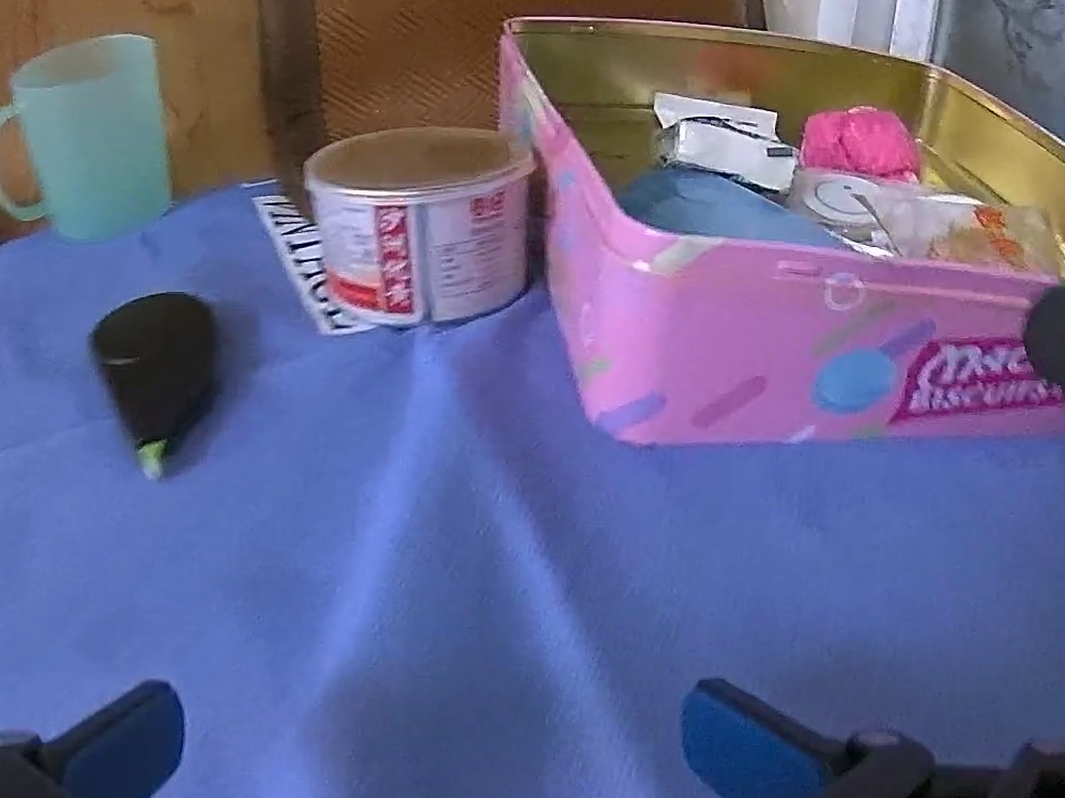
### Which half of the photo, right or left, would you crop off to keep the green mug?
right

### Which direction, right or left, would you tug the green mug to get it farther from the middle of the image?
left

